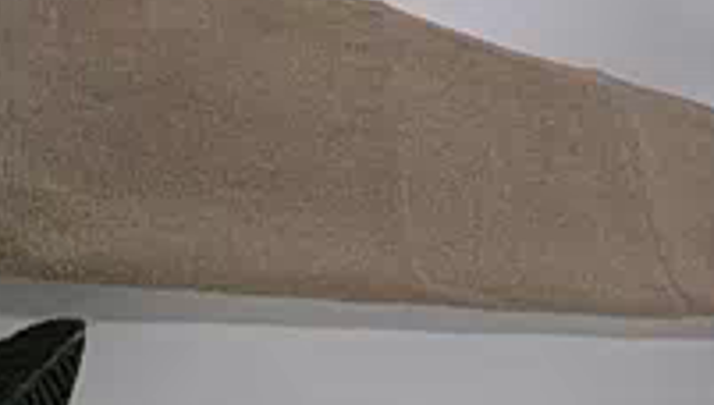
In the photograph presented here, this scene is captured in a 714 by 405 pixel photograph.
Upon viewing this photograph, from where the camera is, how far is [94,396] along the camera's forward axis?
0.272m

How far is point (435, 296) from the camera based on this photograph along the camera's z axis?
14.52 inches

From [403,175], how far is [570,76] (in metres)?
0.177

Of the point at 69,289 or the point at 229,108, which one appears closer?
the point at 69,289

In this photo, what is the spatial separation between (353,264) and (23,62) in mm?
160

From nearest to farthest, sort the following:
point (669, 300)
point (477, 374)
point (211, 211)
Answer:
point (211, 211) → point (477, 374) → point (669, 300)

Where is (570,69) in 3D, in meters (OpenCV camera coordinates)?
(0.142, -0.089, 0.501)

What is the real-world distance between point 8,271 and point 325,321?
126 mm

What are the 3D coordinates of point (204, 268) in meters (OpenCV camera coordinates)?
(-0.060, 0.025, 0.310)

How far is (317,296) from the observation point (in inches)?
13.18

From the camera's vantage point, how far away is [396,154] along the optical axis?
388mm

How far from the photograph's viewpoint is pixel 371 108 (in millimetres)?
391

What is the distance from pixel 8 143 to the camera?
0.931 feet

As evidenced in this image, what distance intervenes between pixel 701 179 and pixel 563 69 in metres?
0.135

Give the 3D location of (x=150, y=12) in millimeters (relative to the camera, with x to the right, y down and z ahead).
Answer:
(-91, -85, 340)

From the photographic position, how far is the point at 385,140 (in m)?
0.387

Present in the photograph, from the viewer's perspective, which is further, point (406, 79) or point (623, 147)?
point (623, 147)

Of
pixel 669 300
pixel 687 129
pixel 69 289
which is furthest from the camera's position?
pixel 687 129

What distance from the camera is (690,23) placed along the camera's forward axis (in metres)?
0.636

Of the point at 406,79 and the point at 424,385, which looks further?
the point at 406,79

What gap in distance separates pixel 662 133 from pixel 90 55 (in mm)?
385

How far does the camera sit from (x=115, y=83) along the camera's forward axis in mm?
317

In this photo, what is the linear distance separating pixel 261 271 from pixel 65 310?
0.078 metres
